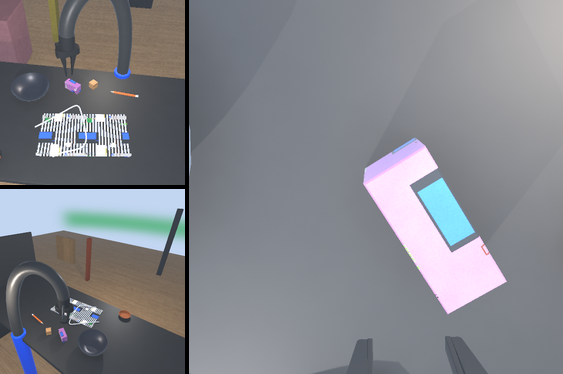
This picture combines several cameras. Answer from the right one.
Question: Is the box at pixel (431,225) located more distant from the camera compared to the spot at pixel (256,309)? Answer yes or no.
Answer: no

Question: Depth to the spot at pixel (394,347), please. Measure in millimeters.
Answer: It's roughly 249 millimeters from the lens.

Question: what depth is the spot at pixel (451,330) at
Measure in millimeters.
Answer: Close to 247 millimeters.

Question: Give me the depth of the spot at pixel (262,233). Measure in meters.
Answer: The spot at pixel (262,233) sits about 0.231 meters away.

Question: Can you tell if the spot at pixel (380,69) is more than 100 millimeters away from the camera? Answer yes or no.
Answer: yes

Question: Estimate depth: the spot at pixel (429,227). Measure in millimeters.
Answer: It's 185 millimeters away.

